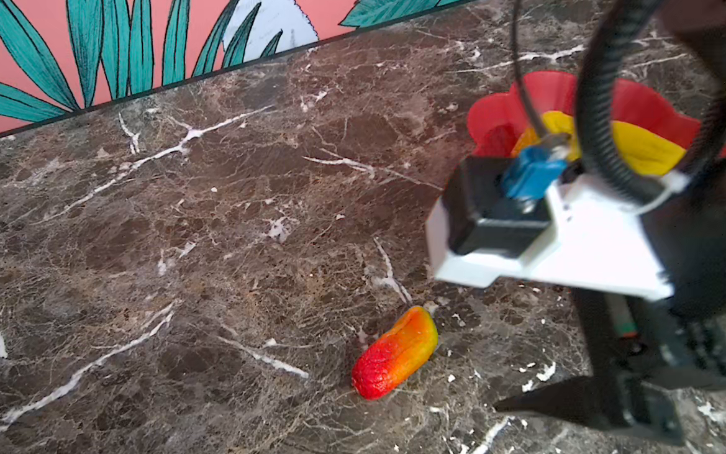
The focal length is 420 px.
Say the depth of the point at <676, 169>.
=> 18.4 cm
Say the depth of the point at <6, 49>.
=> 41.5 cm
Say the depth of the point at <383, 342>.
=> 33.0 cm
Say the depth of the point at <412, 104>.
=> 54.9 cm
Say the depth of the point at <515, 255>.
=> 19.1 cm
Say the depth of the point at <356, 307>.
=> 37.7 cm
